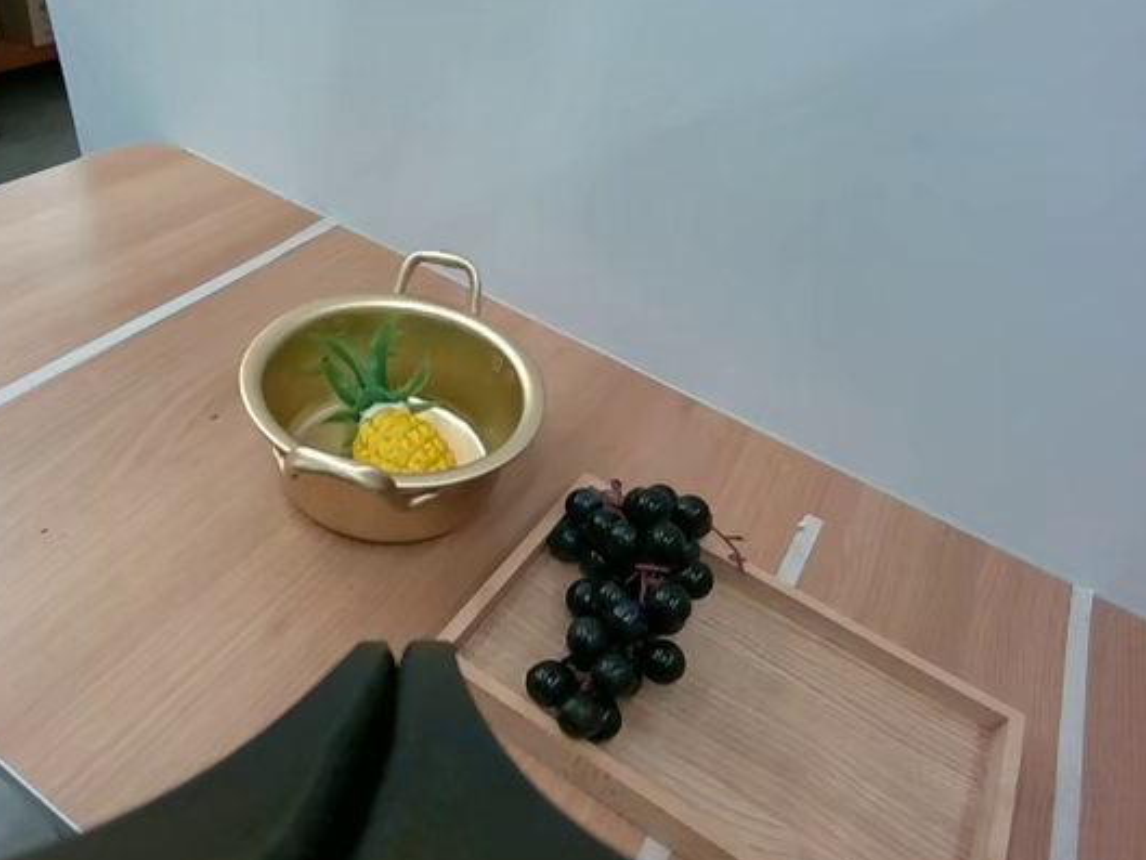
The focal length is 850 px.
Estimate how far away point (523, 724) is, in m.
0.383
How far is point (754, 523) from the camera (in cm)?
53.0
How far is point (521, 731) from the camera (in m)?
0.387
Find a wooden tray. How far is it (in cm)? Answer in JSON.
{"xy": [817, 767], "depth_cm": 40.0}
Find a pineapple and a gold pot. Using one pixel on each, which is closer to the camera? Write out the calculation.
Pineapple: at (393, 440), depth ≈ 45.2 cm
Gold pot: at (484, 388), depth ≈ 52.4 cm
Compare the depths: 45.2 < 52.4
Closer: pineapple
